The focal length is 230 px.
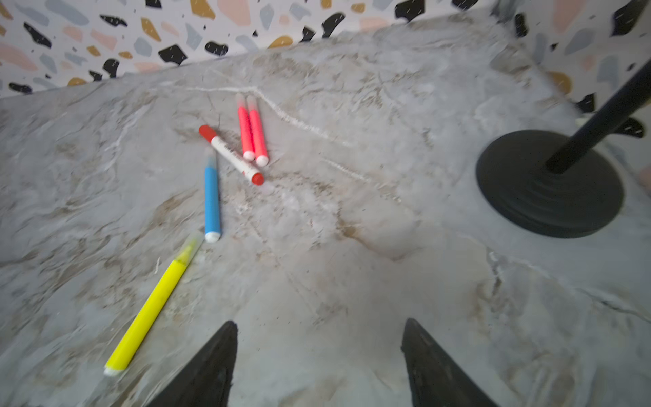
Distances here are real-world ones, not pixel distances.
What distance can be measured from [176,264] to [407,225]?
24.5cm

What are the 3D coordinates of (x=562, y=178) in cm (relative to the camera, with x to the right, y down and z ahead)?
(22.5, -2.0, 21.2)

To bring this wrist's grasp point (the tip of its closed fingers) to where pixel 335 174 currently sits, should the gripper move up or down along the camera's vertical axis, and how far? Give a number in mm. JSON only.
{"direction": "up", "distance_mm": 82}

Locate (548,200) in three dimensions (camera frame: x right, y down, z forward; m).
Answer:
(0.207, -0.001, 0.207)

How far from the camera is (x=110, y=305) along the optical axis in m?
0.241

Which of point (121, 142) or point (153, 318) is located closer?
point (153, 318)

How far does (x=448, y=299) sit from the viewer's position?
19.5 cm

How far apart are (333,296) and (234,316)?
0.312 feet

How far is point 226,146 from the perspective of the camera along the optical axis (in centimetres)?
31.0

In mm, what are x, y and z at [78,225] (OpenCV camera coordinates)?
(-319, 29, 301)

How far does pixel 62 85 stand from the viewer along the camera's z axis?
53.9 cm

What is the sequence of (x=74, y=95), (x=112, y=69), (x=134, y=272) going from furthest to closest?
(x=112, y=69) → (x=74, y=95) → (x=134, y=272)

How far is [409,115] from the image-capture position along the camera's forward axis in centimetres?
30.5

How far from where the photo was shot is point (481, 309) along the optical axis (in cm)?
18.8

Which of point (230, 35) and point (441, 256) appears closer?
point (441, 256)

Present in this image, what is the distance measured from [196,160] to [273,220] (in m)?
0.160

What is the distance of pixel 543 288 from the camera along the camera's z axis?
188 millimetres

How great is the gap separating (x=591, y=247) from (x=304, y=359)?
0.262m

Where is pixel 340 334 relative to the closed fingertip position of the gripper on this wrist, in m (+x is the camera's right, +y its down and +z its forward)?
(0.016, 0.055, 0.100)

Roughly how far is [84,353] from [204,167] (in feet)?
0.712

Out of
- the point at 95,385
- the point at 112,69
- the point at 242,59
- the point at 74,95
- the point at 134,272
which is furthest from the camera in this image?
the point at 112,69

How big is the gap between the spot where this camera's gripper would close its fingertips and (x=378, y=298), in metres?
0.124

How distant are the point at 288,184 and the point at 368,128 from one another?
0.419 feet

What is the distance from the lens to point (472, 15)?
0.397 metres

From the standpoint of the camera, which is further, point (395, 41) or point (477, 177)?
point (395, 41)

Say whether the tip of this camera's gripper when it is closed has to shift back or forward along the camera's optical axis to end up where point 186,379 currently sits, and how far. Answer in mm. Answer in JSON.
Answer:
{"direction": "back", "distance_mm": 30}

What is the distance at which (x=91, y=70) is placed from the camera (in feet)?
1.687
